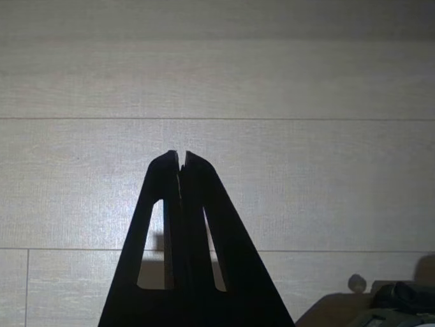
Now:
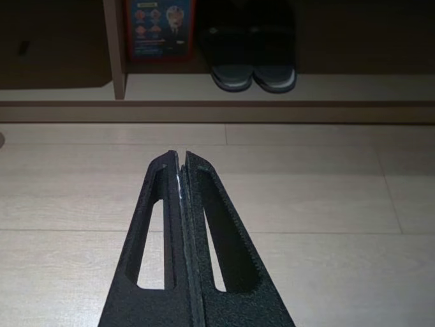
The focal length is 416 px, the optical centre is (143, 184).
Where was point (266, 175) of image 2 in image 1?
[296, 41]
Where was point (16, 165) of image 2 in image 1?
out of view
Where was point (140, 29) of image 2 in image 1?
out of view
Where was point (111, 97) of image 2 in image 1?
out of view
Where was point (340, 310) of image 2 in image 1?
[365, 212]
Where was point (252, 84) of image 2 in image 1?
out of view
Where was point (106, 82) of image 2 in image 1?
out of view
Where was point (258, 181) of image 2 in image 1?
[286, 49]
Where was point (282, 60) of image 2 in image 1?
out of view
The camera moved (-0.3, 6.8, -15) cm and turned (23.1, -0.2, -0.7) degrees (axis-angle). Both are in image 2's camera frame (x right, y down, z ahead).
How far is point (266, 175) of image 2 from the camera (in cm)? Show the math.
Match in image 1: (296, 41)
Lens distortion: small
Without the rotation = (296, 41) rotated by (-23.1, 0.2, 0.7) degrees = (290, 216)
Disparity in y = 216 - 175 = 41 px
Pixels from centre = 216 - 184 = 32 px
Depth = (focal length * move down - pixels from centre * move ahead) / disparity = (416 * 6.8 - 32 * (-15)) / 41 = (2828.8 - (-480)) / 41 = 3308.8 / 41 = 80.7 cm
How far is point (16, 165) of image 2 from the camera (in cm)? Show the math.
Match in image 1: out of view, so can't triangulate
Depth by eye: about 84.4 cm
